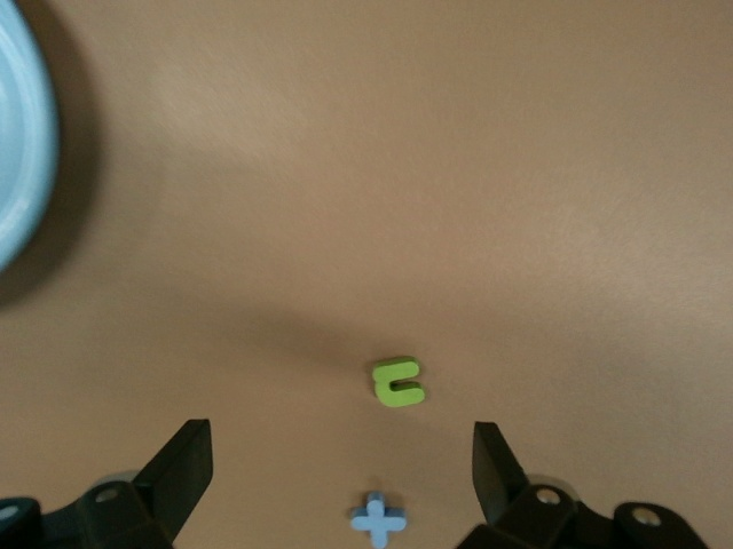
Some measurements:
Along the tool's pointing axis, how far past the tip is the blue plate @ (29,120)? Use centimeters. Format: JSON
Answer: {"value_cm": 4.6}
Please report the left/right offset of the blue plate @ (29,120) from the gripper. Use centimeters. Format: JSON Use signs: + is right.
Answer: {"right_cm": -14.4}
